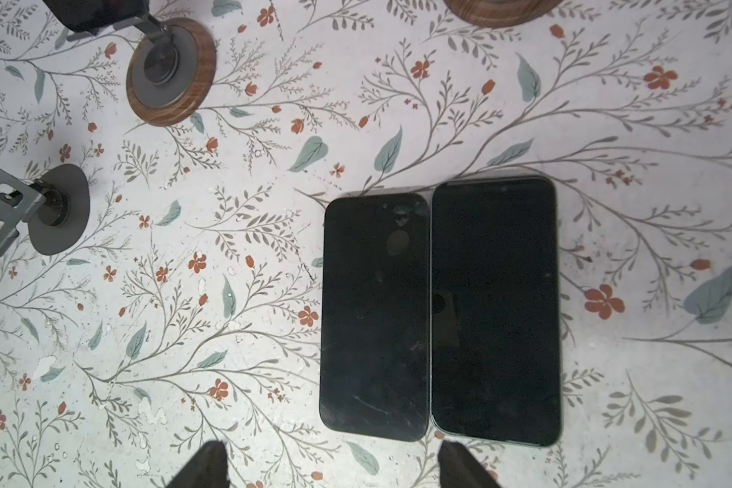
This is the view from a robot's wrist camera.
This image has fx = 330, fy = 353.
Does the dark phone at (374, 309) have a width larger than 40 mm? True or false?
True.

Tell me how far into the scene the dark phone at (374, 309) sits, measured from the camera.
Depth: 21.8 cm.

